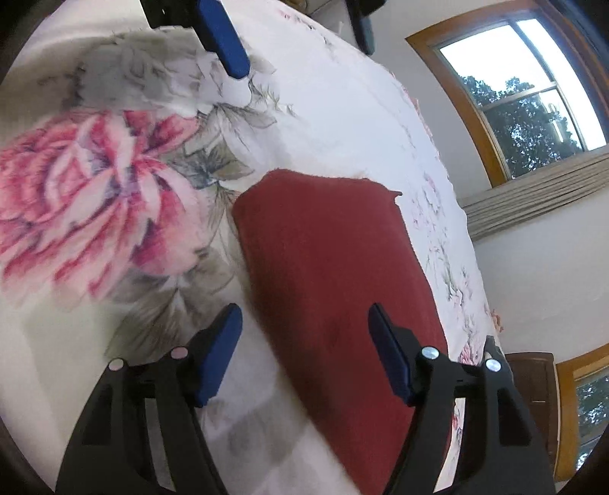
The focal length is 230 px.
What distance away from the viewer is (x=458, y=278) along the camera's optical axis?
0.614 metres

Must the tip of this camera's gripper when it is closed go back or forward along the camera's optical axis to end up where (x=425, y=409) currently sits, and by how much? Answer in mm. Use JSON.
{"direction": "back", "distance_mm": 81}

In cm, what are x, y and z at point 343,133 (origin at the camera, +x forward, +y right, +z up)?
(28.7, 5.1, 15.9)

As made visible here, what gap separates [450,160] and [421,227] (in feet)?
4.892

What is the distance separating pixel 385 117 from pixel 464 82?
1.626 m

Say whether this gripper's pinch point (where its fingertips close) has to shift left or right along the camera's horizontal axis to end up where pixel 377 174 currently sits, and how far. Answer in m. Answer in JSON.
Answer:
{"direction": "right", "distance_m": 0.113}

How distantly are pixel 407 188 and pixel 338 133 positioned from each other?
27.2 centimetres

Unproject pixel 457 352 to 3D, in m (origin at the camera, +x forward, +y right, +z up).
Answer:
(0.440, 0.369, -0.246)

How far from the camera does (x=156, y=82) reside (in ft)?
0.338

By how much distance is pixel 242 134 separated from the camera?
15.2cm

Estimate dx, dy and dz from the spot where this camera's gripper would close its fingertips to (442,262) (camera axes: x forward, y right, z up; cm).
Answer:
(40.4, 35.6, 0.5)

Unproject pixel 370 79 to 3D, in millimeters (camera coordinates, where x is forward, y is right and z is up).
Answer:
(587, 211, 555)

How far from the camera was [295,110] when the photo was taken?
21.0 centimetres

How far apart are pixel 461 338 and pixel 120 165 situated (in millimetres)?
715

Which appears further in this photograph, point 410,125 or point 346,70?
point 410,125

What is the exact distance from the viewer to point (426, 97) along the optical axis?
140.1 centimetres

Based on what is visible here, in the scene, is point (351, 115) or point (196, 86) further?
point (351, 115)

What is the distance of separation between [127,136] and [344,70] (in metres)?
0.530

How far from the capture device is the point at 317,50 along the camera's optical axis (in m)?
0.351

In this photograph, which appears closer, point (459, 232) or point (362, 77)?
point (362, 77)

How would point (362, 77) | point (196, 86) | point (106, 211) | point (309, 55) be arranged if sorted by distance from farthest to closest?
1. point (362, 77)
2. point (309, 55)
3. point (196, 86)
4. point (106, 211)

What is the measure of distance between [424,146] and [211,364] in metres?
1.052

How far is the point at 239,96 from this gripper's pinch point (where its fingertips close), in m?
0.175

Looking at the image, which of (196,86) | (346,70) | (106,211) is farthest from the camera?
(346,70)

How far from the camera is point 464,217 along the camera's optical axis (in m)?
1.047

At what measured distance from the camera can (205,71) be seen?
0.135 m

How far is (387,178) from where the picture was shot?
0.384m
